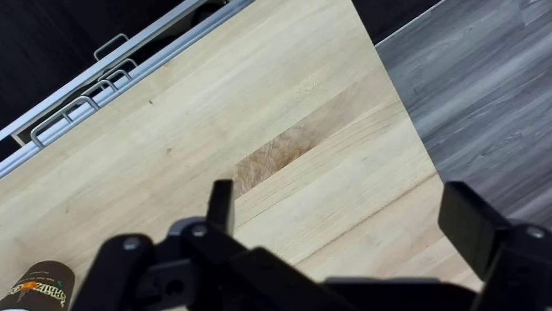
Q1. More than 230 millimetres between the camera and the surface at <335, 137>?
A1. yep

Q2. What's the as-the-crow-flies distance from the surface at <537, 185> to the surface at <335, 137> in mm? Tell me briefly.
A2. Around 1693 millimetres, point to point.

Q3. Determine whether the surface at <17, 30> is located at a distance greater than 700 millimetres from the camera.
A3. yep

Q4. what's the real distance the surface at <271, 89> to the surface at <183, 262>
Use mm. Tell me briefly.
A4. Somewhere around 385 millimetres.

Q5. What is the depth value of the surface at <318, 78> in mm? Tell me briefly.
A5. I'd estimate 485 millimetres.

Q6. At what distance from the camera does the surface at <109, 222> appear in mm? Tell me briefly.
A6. The surface at <109, 222> sits about 495 millimetres away.

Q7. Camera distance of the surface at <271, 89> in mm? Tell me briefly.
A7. About 478 millimetres.

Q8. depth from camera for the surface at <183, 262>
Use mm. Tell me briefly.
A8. 110 millimetres from the camera.

